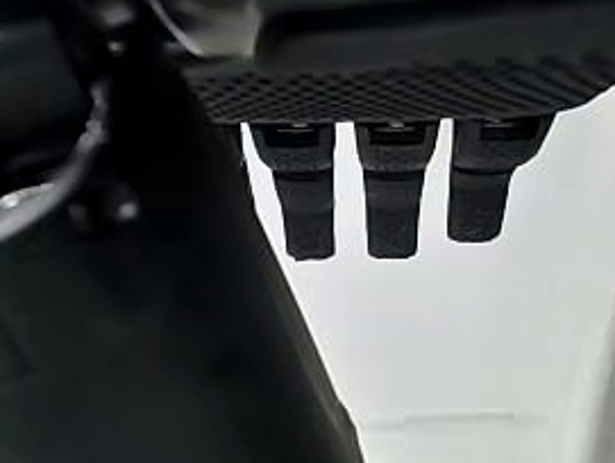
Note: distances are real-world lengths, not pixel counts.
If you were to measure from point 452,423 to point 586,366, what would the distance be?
0.210m

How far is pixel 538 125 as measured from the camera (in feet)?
0.411

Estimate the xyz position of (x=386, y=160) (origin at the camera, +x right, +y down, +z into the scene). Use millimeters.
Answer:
(17, -15, 149)

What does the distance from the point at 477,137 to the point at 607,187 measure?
0.783m

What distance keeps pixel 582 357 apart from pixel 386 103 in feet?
2.889

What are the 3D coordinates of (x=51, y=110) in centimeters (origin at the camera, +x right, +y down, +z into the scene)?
(-1.9, -0.9, 5.5)

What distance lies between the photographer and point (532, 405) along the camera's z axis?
85.8 cm

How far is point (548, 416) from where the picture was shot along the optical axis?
2.857 feet

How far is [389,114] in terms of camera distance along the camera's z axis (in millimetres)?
93

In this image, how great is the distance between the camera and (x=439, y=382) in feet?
2.627

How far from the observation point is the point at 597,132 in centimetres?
82.2

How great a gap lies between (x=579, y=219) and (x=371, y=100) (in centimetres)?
81.5

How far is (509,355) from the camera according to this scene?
0.832 m

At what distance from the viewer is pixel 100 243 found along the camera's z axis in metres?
0.050

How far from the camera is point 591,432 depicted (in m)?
0.905

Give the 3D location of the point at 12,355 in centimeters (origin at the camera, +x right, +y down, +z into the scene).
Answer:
(-2.2, 0.9, 5.2)
